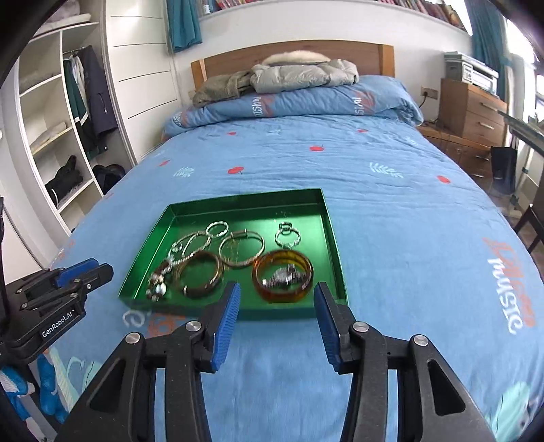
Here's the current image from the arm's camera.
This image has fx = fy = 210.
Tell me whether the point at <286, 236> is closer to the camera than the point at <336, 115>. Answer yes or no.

yes

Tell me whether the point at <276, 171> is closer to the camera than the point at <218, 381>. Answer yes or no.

no

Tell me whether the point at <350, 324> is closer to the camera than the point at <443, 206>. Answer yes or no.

yes

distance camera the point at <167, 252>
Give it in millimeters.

From where the picture was taken, the point at <167, 252> is about 322 mm away.

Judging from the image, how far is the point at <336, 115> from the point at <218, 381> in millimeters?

Straight-line distance, the point at <336, 115> to the point at <218, 381>: 1164 mm.

